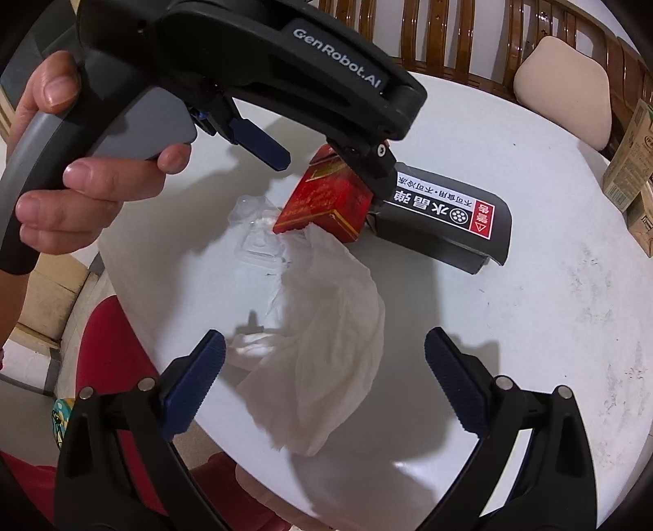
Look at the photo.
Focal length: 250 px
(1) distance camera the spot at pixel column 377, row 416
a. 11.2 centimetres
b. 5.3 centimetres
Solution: a
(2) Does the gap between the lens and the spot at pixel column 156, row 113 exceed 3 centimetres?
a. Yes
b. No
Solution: a
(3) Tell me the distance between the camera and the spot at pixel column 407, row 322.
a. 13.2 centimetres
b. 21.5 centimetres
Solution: a
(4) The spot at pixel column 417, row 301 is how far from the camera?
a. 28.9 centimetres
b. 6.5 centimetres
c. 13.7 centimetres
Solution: c
